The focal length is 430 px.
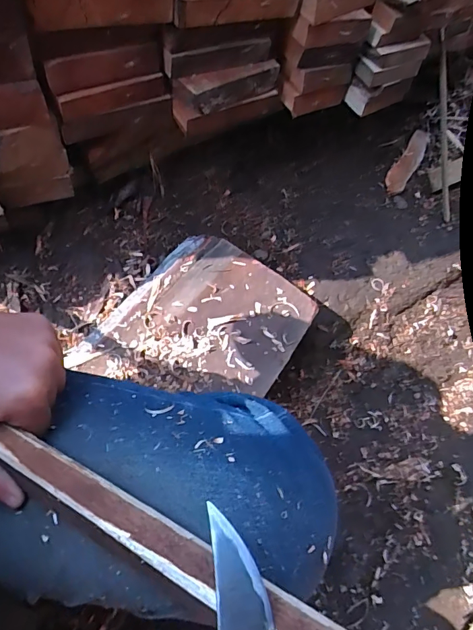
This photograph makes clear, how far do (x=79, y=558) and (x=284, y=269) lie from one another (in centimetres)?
79.4

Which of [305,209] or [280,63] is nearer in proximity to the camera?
[280,63]

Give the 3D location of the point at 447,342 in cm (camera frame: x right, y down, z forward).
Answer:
(50.8, 6.7, 103.0)

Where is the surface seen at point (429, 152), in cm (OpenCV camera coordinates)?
(53.3, -44.9, 118.2)

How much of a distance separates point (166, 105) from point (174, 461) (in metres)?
0.708

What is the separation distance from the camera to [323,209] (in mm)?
1045

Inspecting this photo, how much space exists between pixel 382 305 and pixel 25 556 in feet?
2.912

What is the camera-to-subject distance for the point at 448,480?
836 mm

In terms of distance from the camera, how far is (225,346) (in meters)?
0.762

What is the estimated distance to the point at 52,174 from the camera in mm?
781

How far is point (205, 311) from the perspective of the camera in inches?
30.80

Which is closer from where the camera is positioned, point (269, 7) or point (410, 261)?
point (269, 7)

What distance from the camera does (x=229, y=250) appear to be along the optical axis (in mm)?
842

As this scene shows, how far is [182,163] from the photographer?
963 mm

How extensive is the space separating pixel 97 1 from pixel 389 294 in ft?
2.564

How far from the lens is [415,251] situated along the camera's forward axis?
40.92 inches

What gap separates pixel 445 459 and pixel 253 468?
0.786 metres

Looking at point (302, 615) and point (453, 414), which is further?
point (453, 414)

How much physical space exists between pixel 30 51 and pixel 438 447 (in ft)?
3.303

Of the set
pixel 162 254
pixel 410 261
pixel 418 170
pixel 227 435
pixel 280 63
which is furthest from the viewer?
pixel 418 170

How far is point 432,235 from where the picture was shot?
3.486 feet

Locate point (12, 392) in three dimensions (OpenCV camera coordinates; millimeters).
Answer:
(-125, 43, 239)

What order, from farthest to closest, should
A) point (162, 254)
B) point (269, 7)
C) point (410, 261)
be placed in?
point (410, 261)
point (162, 254)
point (269, 7)
